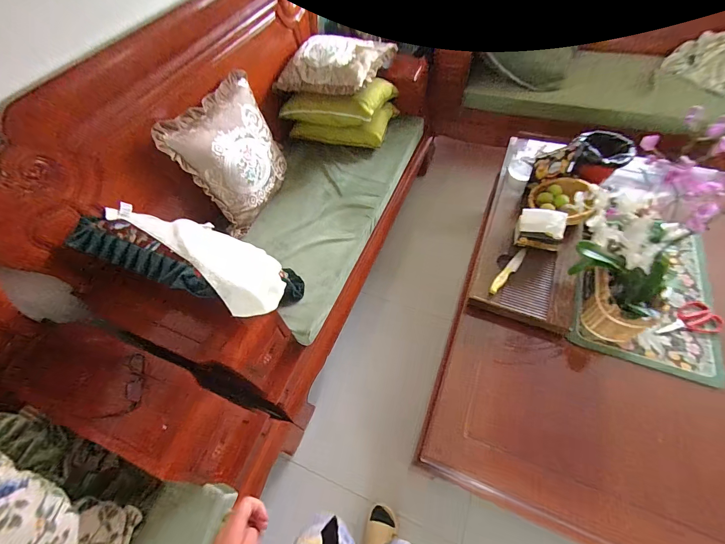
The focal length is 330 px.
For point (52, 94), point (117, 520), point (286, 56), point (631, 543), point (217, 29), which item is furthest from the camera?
point (286, 56)

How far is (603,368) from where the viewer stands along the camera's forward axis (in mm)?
1110

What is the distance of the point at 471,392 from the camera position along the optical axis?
921mm

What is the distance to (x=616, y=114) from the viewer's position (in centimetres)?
155.3

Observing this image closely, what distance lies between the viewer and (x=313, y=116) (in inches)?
58.16

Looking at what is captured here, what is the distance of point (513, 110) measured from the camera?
178.7 cm

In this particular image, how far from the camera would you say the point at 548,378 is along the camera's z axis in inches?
48.21

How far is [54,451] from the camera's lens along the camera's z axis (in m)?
0.752

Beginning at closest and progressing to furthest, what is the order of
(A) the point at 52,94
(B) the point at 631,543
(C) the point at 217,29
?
1. (A) the point at 52,94
2. (B) the point at 631,543
3. (C) the point at 217,29

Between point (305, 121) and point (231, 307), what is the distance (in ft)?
3.335

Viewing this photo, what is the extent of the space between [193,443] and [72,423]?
0.316 meters

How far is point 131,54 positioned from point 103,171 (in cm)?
38.4

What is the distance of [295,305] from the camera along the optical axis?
43.69 inches

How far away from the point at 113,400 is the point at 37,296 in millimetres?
445

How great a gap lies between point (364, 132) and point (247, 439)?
4.201 feet

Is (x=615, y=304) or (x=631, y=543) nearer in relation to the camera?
(x=615, y=304)

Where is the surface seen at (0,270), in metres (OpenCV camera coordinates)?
(-0.941, -0.003, 0.854)

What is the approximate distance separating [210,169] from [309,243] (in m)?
0.427

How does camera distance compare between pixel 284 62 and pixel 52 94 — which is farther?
pixel 284 62

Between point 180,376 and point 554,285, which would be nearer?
point 180,376

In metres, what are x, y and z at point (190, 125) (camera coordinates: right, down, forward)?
(-0.564, -0.479, 1.076)

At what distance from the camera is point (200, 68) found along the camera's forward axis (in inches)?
46.03

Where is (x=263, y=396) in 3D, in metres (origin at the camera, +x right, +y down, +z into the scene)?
(-0.295, 0.372, 0.977)
